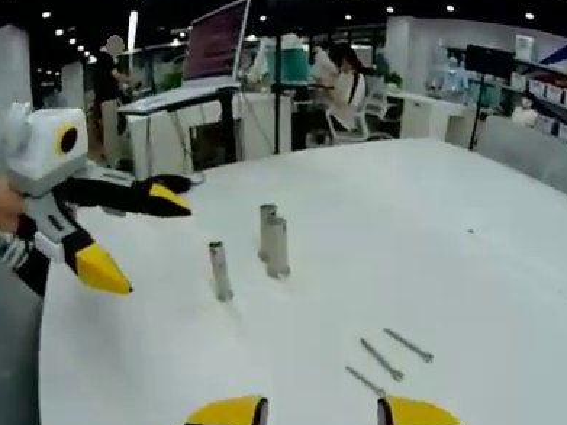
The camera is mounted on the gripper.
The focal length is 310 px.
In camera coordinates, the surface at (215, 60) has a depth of 76.1 centimeters.
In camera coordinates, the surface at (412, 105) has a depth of 315.9 centimeters.
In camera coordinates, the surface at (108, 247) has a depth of 39.8 centimeters.
